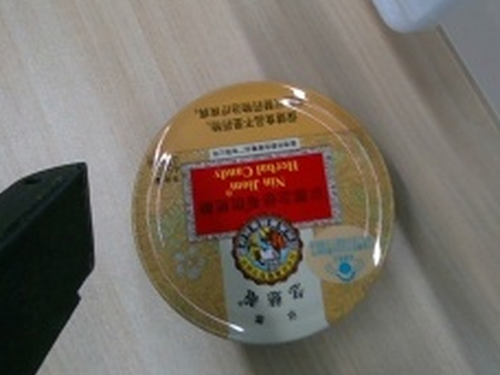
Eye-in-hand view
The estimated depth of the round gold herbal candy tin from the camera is 127mm.
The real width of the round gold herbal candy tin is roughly 68mm.
